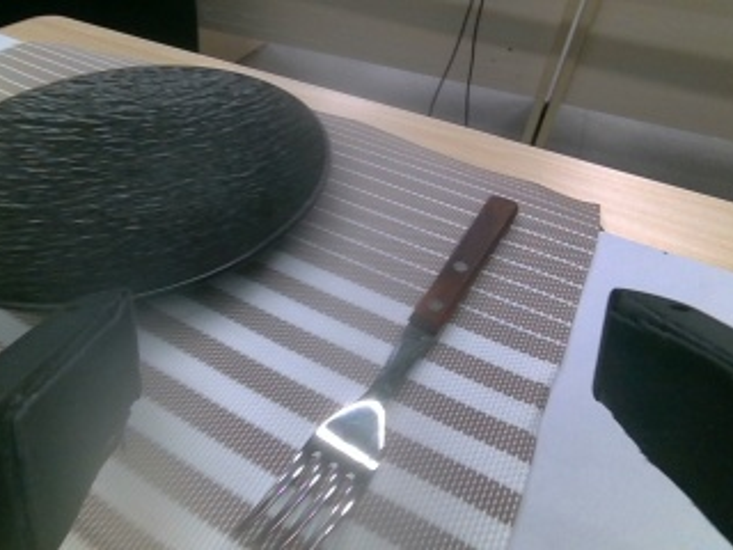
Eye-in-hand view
viewer distance to the surface at 140,166 = 10 inches
viewer distance to the fork at pixel 388,379 = 7 inches
viewer distance to the surface at 569,72 = 50 inches
